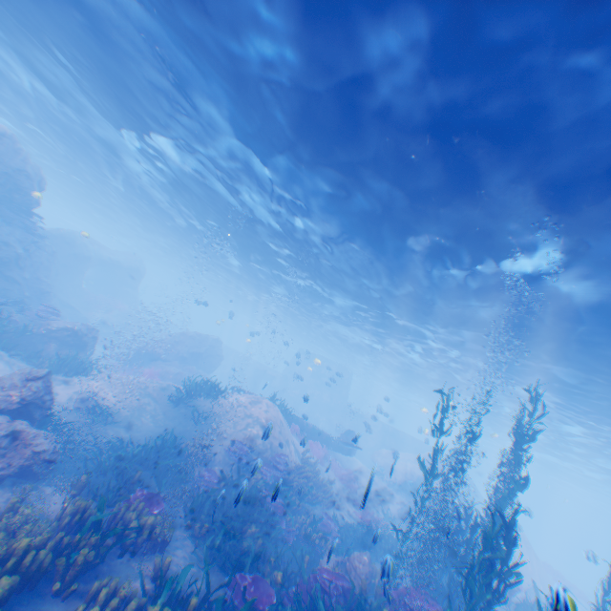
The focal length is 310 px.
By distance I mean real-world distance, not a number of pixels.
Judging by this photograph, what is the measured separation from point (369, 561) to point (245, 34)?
54.3 feet

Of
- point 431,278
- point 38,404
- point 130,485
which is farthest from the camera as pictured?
point 431,278

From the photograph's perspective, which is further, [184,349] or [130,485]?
[184,349]

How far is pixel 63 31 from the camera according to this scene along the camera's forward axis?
1164 centimetres

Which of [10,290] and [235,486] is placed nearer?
[235,486]

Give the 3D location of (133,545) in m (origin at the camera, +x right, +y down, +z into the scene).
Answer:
(-4.24, 5.91, 7.52)

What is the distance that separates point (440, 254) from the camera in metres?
12.8

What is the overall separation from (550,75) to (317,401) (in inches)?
1522

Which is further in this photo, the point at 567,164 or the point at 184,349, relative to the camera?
the point at 184,349

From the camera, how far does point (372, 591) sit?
422 inches

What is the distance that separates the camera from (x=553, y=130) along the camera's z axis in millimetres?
6828

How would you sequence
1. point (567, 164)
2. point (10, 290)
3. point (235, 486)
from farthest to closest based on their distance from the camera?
point (10, 290) → point (235, 486) → point (567, 164)

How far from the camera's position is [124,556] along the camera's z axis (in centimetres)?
708

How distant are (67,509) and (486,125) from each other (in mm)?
13925

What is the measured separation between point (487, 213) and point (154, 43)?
12208 mm

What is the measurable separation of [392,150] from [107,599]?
12424 mm

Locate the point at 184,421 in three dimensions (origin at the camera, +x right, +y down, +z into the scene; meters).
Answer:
(-5.85, 5.62, 14.80)

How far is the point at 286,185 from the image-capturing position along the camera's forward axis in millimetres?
13711

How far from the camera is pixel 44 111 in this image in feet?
62.7

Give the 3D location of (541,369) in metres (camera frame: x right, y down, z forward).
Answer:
(13.99, 3.82, 18.09)

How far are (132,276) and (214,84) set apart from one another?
107 ft

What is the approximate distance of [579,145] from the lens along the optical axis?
685 centimetres

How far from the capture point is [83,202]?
38312mm
